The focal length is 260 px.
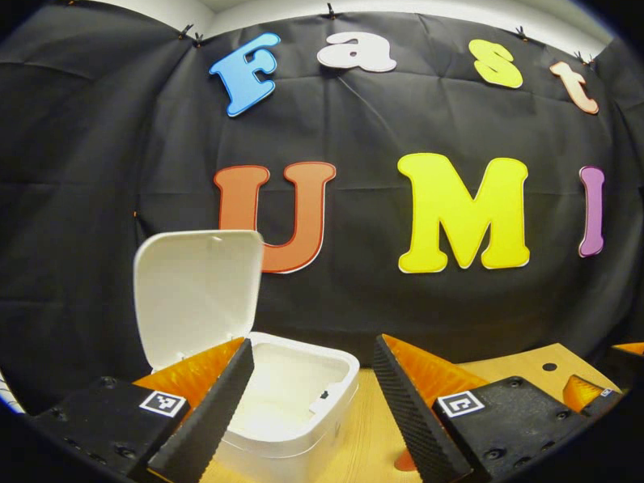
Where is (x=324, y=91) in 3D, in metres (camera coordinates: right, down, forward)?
(0.007, -0.472, 0.604)

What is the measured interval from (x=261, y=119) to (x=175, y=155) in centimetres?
27.7

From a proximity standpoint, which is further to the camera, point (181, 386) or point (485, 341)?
point (485, 341)

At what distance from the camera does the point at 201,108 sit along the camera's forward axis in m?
0.647

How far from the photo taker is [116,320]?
1.751ft

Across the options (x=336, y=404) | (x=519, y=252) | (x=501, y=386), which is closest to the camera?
(x=501, y=386)

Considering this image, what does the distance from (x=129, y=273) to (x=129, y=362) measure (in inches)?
12.39

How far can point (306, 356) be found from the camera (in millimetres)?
329

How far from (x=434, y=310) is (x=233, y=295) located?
0.458 metres

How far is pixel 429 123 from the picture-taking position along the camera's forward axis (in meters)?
0.549

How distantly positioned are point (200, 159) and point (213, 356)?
677 mm

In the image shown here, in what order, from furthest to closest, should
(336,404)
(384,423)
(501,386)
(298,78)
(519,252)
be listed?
1. (298,78)
2. (519,252)
3. (384,423)
4. (336,404)
5. (501,386)

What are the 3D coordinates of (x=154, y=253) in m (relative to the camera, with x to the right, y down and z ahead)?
(-0.155, 0.014, 0.205)

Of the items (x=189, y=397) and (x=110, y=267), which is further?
(x=110, y=267)

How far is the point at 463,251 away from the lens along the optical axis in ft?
1.747

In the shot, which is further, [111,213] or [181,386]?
[111,213]

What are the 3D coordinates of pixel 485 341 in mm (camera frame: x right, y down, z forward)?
(444, 312, 551)

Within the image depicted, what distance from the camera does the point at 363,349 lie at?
23.11 inches

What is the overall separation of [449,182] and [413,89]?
0.316 m

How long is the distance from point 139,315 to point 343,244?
0.454 m

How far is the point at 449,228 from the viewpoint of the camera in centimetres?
53.8

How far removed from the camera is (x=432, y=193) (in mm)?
545

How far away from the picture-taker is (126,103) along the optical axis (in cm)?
51.8
